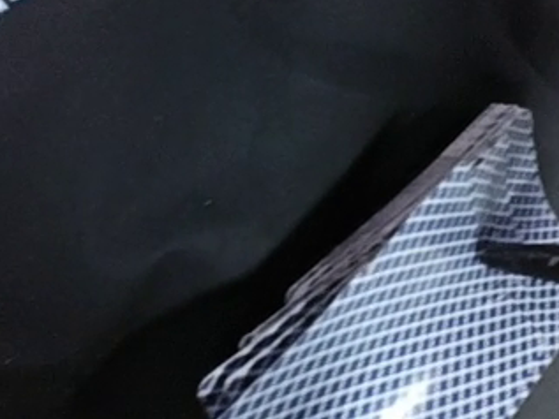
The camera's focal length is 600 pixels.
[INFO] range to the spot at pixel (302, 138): 0.13 m.
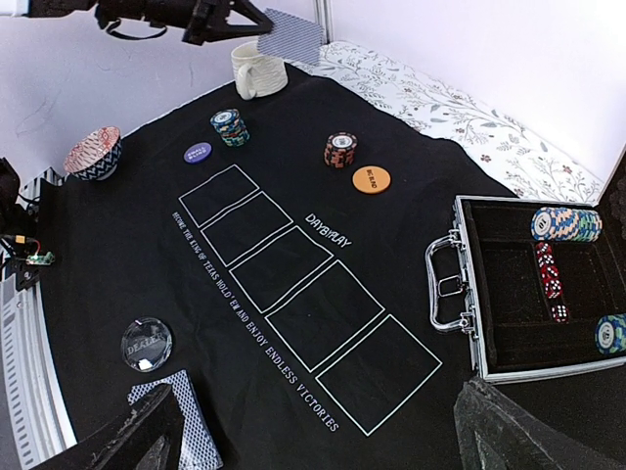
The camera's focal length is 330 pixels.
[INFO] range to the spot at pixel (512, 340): 0.26 m.
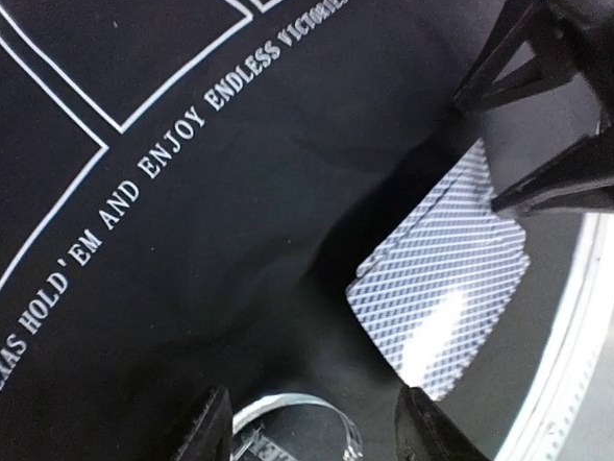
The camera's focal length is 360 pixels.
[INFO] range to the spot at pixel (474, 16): 0.19 m.
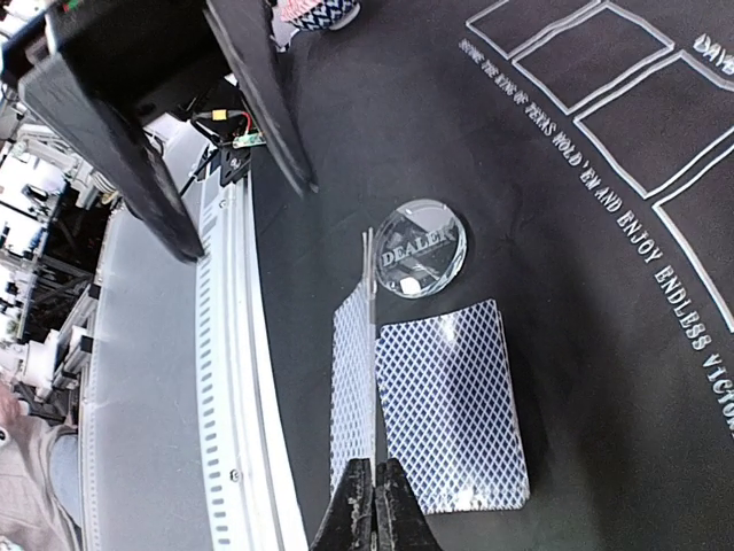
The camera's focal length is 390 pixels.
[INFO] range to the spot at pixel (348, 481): 0.08 m.
